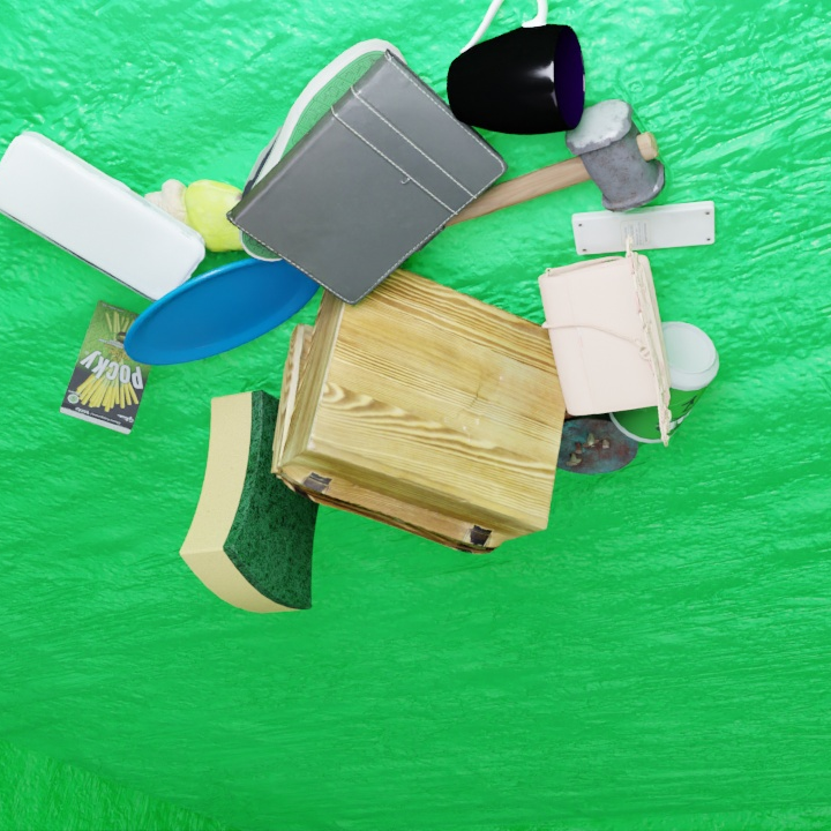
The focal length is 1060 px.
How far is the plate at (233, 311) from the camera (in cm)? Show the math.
Edges: (126, 353), (303, 273)
Actual span across the view: about 20.7 cm
Span in the image = sqrt((303 - 126)^2 + (353 - 273)^2) = 194 px
Distance = focal length * actual span / span in the image = 1060 * 20.7 / 194 = 113.1 cm
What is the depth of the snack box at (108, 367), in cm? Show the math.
Edges: (131, 311), (93, 423)
Actual span across the view: about 13.7 cm
Span in the image = sqrt((131 - 93)^2 + (423 - 311)^2) = 118 px
Distance = focal length * actual span / span in the image = 1060 * 13.7 / 118 = 123.1 cm
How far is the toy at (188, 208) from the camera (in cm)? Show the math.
Edges: (144, 196), (240, 195)
Actual span across the view: about 9.8 cm
Span in the image = sqrt((240 - 144)^2 + (196 - 195)^2) = 96 px
Distance = focal length * actual span / span in the image = 1060 * 9.8 / 96 = 108.2 cm
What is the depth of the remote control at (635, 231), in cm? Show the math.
Edges: (573, 236), (715, 222)
Actual span across the view: about 14.1 cm
Span in the image = sqrt((715 - 573)^2 + (236 - 222)^2) = 143 px
Distance = focal length * actual span / span in the image = 1060 * 14.1 / 143 = 104.5 cm
